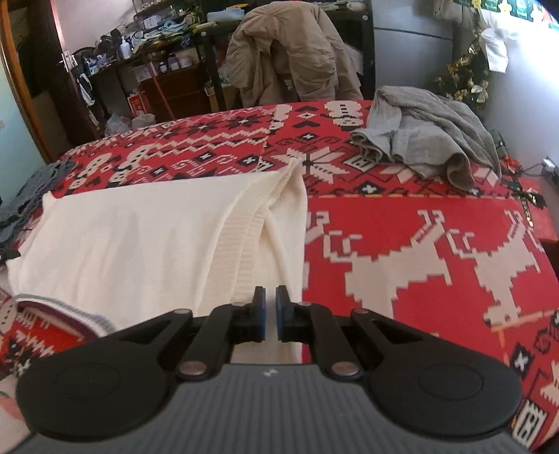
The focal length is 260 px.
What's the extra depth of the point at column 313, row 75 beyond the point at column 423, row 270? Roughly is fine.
Around 68 cm.
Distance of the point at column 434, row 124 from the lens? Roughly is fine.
Around 28 cm.
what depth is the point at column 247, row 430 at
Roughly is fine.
Around 4 cm.
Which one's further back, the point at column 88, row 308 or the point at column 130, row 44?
The point at column 130, row 44.
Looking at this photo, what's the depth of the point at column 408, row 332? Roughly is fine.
Around 7 cm.
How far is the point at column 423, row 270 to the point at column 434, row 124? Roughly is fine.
Around 24 cm.
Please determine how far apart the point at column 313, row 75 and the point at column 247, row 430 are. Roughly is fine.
Around 104 cm.
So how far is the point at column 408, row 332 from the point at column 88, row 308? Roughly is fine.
Around 24 cm.
